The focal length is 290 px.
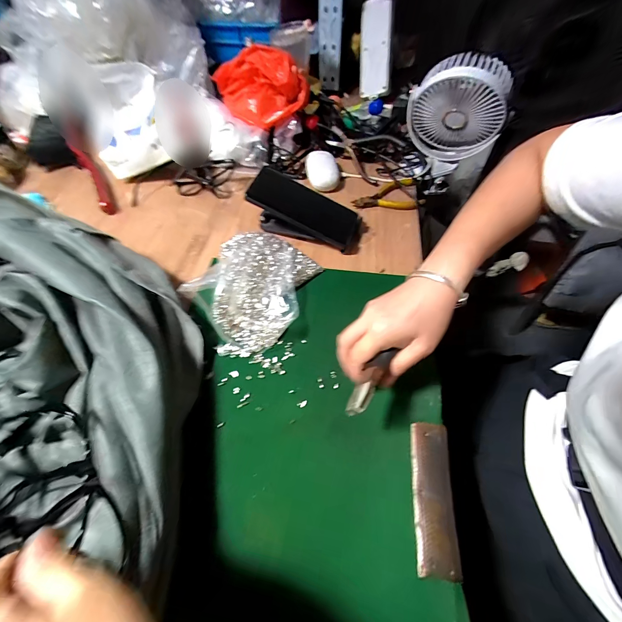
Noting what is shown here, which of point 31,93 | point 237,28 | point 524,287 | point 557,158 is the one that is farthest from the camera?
point 524,287

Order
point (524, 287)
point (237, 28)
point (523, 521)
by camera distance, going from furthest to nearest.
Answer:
1. point (524, 287)
2. point (237, 28)
3. point (523, 521)

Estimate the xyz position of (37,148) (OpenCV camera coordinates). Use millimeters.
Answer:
(-539, -319, 573)

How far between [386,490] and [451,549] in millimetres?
63

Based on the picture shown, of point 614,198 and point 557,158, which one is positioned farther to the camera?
point 557,158

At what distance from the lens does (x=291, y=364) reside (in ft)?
1.106

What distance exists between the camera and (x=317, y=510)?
26.5 cm

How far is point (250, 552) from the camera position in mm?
245

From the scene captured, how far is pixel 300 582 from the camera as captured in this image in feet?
0.778

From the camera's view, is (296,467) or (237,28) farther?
(237,28)

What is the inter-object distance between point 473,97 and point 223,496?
24.72 inches

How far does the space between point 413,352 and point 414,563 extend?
17.2 centimetres

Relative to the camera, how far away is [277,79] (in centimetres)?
50.7

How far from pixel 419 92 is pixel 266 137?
0.941 ft

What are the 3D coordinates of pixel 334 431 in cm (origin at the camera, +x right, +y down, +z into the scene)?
(2.4, 12.4, 30.0)

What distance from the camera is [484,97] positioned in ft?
1.472

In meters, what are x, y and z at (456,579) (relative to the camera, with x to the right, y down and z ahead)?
(0.115, 0.212, 0.230)

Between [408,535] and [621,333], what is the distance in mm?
228

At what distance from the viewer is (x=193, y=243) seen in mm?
460

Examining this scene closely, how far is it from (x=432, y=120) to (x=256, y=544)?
65.2 centimetres

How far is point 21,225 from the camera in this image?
0.317 metres

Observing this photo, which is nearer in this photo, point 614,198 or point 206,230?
point 614,198

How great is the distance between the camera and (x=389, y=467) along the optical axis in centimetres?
28.1
